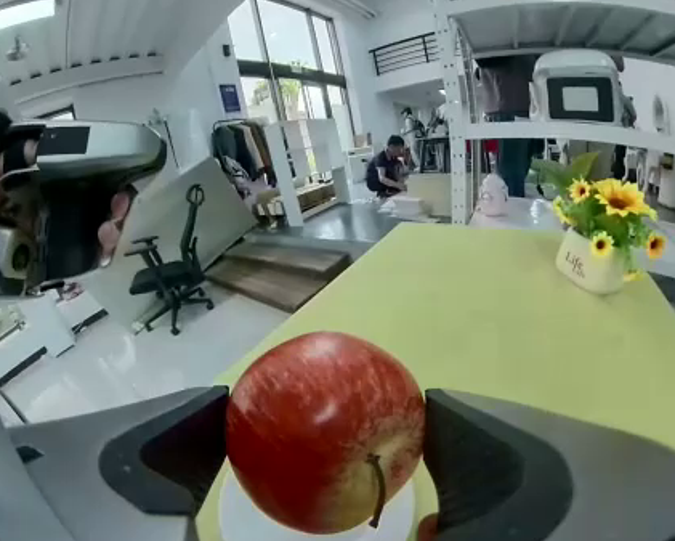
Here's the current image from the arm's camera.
Give me the range from the camera to the point at (502, 328). [feet] Digits only. -> 0.9
Compute the depth of the point at (233, 143) in camera coordinates. [feet] Digits only. -> 9.7
Report the depth difference of the point at (198, 228) with respect to the point at (420, 353). [feet] Digits only. -> 7.2
Compute the depth of the red apple at (324, 434) in camera coordinates. [feet] Digits only. -> 0.2
Find the depth of the point at (254, 145). [feet] Digits only. -> 10.3
Is the point at (396, 215) farther from the camera than the point at (367, 151), or is it the other way around? -> point at (367, 151)
